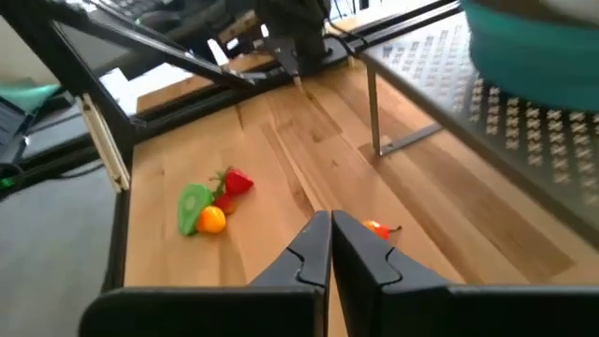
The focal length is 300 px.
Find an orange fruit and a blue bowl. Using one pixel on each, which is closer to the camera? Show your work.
Orange fruit: pixel (211, 224), depth ~ 34.0 cm
Blue bowl: pixel (535, 56), depth ~ 15.9 cm
Comparison: 15.9 < 34.0
Answer: blue bowl
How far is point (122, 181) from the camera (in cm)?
44.8
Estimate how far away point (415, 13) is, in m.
0.621
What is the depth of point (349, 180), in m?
0.363
